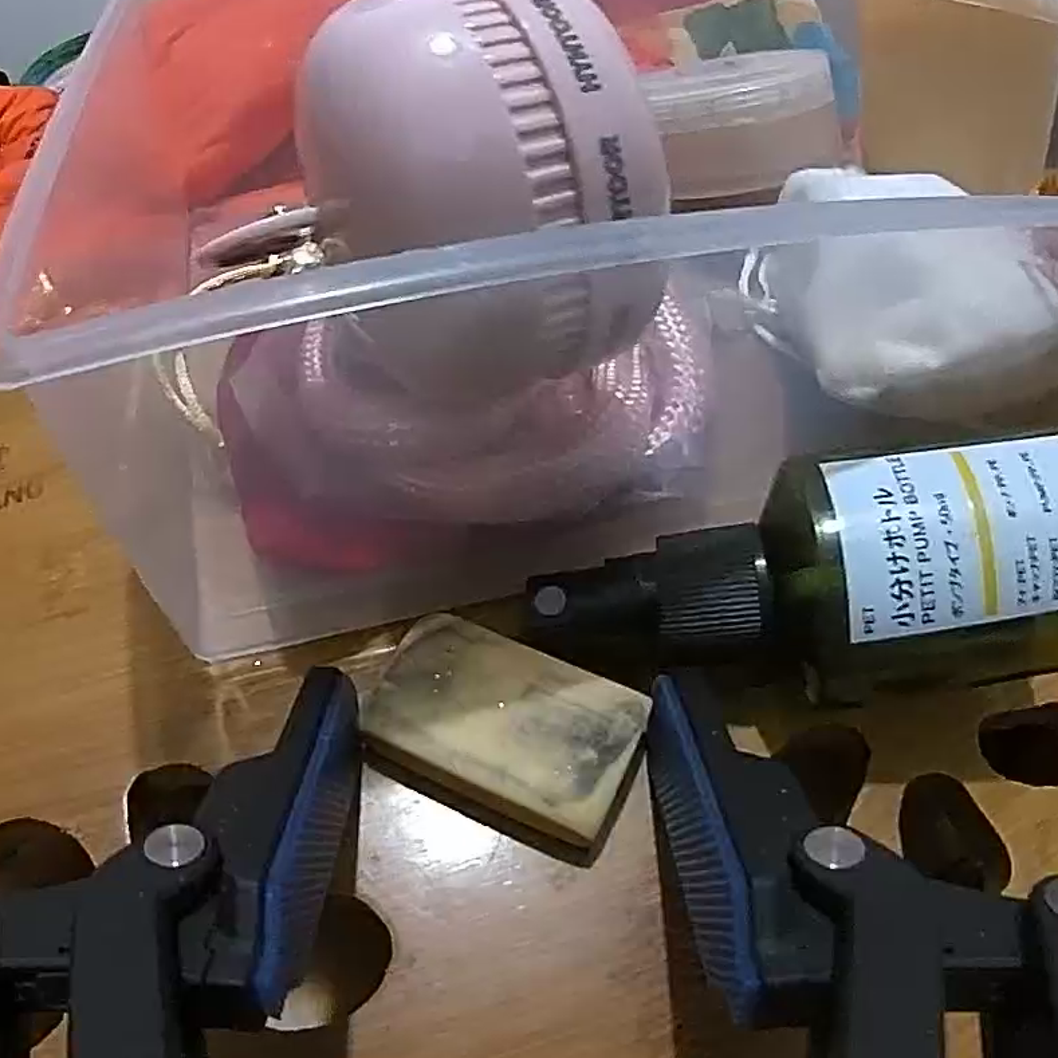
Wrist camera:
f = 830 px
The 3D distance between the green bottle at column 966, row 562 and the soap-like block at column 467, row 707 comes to 8 cm.
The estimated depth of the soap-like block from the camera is 12 cm.
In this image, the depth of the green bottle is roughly 10 cm.
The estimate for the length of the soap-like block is 4 cm.
